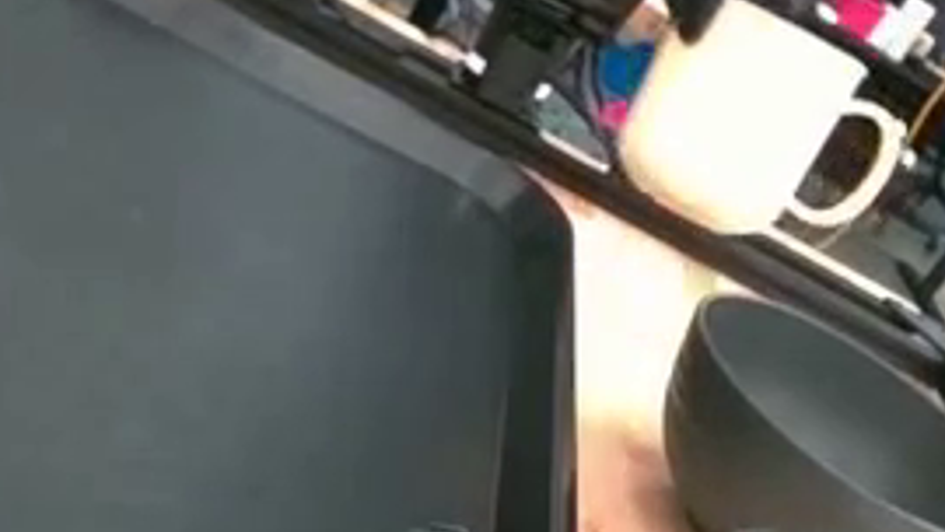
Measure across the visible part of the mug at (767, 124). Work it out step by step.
True size ≈ 9.3 cm
Opposite edges: (715, 229), (812, 35)
Size in pixels = √((812 - 715)² + (229 - 35)²) = 217 px
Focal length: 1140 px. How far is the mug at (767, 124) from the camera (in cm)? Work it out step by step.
Depth = focal length × true size / size in pixels = 1140 × 9.3 / 217 = 48.9 cm
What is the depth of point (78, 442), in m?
0.32
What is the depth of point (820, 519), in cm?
40.7
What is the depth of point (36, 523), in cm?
29.3
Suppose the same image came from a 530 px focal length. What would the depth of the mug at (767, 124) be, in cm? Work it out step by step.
Depth = focal length × true size / size in pixels = 530 × 9.3 / 217 = 22.7 cm
